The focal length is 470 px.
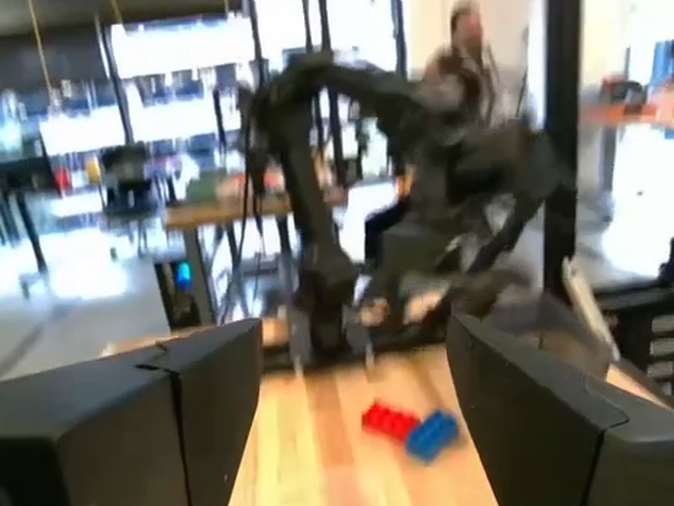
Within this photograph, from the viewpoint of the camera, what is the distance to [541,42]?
638 millimetres

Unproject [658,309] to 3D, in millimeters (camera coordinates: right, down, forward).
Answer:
(507, 89, 764)

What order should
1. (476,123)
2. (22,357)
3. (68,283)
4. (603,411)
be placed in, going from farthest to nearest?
(68,283) > (22,357) > (476,123) > (603,411)

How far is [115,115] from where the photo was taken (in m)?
4.17

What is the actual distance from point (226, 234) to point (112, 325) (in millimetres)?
922

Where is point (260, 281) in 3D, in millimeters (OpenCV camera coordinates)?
(-505, 190, 3051)

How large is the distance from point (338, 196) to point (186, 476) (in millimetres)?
2008

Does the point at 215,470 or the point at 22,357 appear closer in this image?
the point at 215,470

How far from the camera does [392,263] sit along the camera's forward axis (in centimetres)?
46.7

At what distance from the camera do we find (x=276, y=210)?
6.096 feet

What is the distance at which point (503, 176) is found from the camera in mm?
420

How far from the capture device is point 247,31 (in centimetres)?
423.3

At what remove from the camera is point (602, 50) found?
13.042 feet

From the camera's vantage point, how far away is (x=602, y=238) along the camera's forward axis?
132.74 inches

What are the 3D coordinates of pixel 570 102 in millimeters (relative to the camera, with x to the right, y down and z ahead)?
(314, -203, 648)

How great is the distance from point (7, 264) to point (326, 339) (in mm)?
4708

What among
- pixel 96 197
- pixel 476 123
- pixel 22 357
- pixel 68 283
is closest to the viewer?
pixel 476 123

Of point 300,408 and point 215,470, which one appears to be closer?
point 215,470

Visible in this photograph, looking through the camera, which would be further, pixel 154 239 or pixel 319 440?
pixel 154 239

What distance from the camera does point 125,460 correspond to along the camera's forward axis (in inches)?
1.86

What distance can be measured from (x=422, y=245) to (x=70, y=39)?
4692mm

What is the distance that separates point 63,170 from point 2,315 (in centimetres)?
132.4

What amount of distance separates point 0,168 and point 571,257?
14.894 ft
